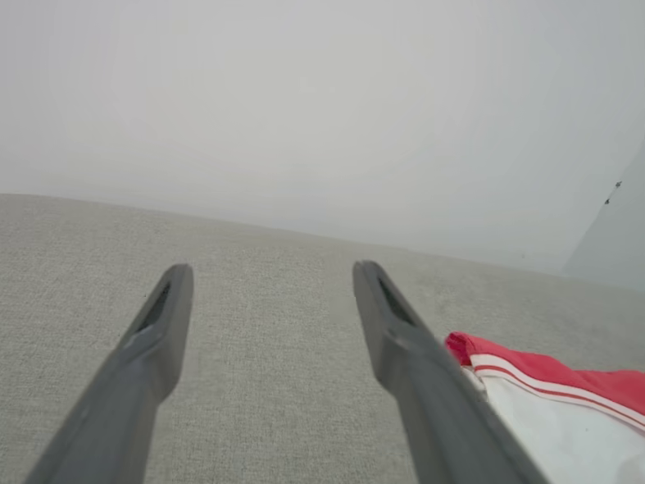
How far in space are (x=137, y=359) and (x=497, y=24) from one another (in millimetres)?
687

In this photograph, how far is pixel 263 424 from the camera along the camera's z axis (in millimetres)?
256

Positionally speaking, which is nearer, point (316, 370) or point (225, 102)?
point (316, 370)

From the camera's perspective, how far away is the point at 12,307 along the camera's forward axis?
284 mm

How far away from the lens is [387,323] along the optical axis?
3.28 inches

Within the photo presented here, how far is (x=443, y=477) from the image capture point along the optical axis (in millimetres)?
64

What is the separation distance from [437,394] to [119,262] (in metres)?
0.357

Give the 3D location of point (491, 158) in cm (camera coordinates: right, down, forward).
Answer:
(28.8, -14.4, 71.6)

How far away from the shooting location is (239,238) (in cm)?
45.2

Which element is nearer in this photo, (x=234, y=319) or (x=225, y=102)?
(x=234, y=319)

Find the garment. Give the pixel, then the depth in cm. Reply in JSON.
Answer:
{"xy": [614, 414], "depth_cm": 31.3}

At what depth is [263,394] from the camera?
0.274 metres

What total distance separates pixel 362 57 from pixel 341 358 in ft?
1.453

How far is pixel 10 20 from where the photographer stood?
46.4 centimetres

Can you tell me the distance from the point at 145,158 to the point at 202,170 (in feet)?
0.289

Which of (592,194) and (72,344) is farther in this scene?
(592,194)

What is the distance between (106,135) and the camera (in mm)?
564

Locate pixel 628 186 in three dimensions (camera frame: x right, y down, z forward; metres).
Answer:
(0.585, -0.108, 0.821)
